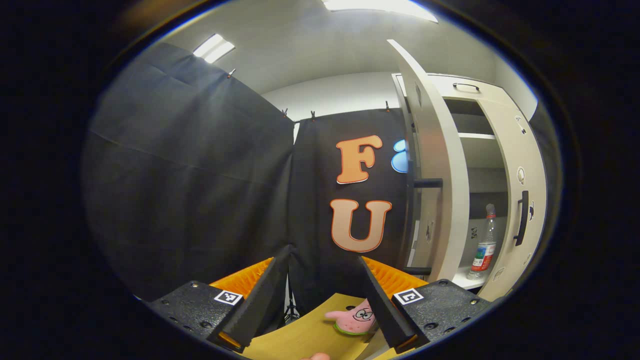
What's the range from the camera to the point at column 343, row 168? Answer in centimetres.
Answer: about 85.6 cm
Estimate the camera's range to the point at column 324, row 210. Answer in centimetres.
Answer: about 85.4 cm
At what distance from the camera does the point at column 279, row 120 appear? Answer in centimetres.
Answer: about 89.9 cm
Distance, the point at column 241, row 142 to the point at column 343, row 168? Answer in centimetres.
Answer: about 53.9 cm
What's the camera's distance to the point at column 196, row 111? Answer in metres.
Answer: about 0.416 m
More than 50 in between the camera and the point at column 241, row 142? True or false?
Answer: false
